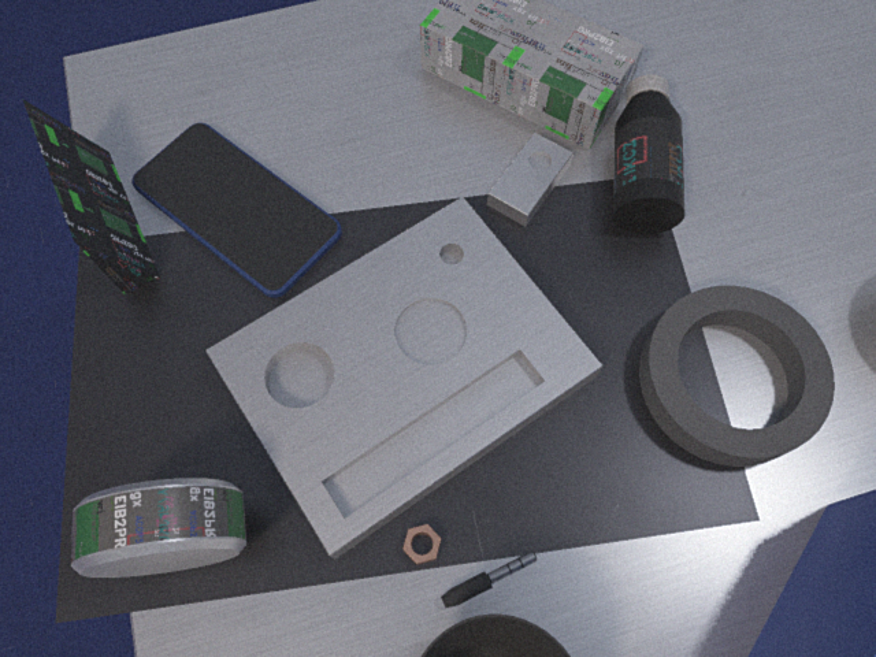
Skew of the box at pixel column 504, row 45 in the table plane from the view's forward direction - 57°
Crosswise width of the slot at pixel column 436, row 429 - 2.5 centimeters
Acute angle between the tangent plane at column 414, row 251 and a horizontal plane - 0°
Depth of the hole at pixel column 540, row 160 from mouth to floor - 0.4 centimeters
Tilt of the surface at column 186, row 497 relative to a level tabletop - 35°
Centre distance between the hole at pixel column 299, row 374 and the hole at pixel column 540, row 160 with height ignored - 22.3 centimeters
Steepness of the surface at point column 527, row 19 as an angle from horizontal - 0°
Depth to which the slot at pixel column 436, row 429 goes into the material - 0.9 centimeters
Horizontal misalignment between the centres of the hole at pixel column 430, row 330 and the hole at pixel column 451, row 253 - 5.6 centimeters
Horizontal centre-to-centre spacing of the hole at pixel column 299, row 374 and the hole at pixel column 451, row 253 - 12.5 centimeters
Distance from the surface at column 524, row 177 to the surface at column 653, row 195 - 8.9 centimeters
